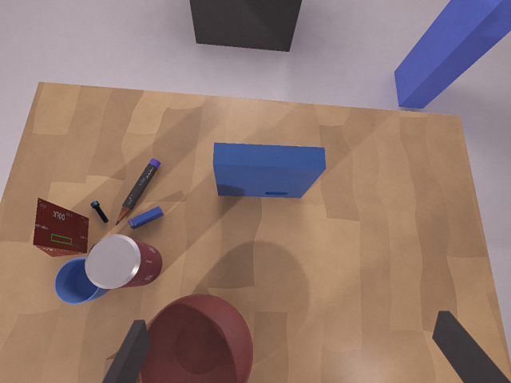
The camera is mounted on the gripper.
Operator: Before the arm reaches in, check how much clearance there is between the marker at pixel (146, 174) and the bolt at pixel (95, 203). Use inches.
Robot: 0.6
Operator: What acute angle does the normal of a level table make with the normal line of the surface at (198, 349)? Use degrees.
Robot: 0
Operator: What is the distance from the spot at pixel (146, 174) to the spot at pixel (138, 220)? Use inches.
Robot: 3.2
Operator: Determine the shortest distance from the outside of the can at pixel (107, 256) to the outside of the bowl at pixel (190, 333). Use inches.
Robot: 1.9
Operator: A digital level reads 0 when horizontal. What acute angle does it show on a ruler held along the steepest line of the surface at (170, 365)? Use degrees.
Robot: 33
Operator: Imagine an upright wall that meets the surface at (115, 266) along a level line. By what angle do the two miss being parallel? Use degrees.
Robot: 90
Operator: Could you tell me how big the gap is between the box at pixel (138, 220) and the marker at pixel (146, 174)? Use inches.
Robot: 0.5
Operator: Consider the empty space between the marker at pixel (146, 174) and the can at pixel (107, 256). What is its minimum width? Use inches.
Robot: 1.8
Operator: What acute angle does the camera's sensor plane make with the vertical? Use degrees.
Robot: 72
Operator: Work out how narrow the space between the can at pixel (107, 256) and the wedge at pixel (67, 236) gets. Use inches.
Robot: 2.3
